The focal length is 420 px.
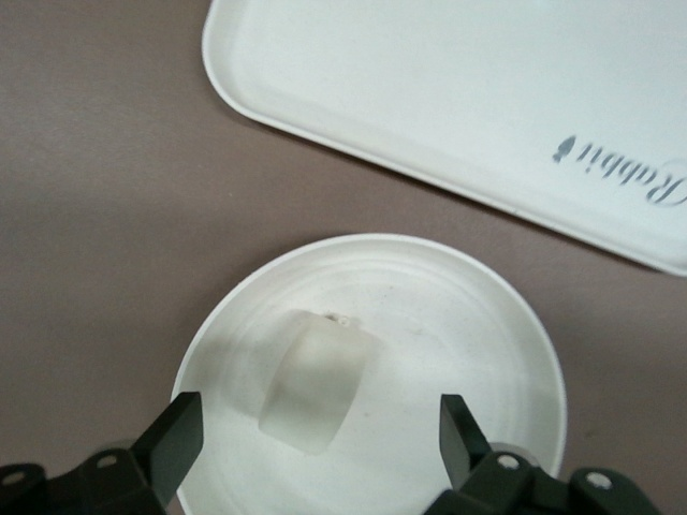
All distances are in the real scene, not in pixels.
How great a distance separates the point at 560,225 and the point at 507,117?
0.211 feet

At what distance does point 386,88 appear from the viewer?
206 mm

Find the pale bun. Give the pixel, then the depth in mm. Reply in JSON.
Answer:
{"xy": [318, 382], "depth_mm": 210}

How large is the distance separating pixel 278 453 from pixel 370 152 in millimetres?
163

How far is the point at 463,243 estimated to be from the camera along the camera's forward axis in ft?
0.729

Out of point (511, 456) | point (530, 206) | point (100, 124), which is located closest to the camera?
point (511, 456)

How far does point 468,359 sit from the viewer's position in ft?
0.732

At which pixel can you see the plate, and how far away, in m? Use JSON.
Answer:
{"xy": [462, 322], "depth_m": 0.219}

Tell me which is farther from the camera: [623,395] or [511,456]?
[623,395]

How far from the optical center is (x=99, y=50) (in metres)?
0.199

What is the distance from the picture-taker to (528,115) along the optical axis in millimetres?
217

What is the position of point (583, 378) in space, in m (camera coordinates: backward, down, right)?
(-0.235, 0.066, 0.135)

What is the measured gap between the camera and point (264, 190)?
212mm

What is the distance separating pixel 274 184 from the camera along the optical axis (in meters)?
0.212

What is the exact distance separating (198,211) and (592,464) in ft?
0.860

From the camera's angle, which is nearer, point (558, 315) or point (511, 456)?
point (511, 456)

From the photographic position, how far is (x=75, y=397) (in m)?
0.214

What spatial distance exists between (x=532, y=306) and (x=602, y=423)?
0.083 metres

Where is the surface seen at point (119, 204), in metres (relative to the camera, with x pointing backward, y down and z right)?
(-0.206, -0.029, -0.113)
